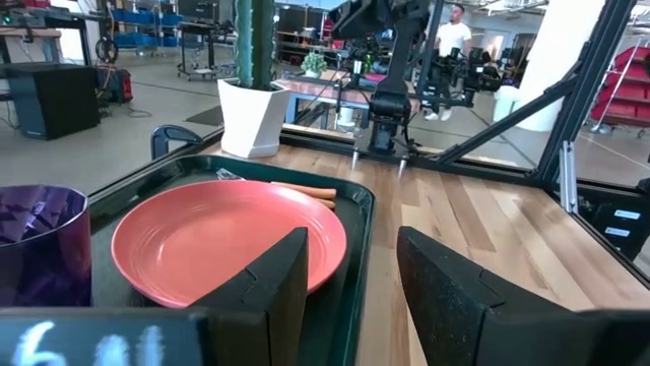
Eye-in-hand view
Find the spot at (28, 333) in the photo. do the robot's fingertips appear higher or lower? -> higher
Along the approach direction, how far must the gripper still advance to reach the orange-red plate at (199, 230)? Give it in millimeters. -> 272
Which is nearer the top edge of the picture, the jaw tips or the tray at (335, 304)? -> the jaw tips
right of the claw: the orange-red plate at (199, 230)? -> nope
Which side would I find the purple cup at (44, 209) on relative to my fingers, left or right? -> left
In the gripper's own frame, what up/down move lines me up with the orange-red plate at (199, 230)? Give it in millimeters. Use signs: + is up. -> -138
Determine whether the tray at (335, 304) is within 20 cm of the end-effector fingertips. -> nope
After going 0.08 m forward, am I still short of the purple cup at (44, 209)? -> yep
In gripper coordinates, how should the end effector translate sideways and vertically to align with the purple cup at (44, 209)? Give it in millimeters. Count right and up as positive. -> -233, -49
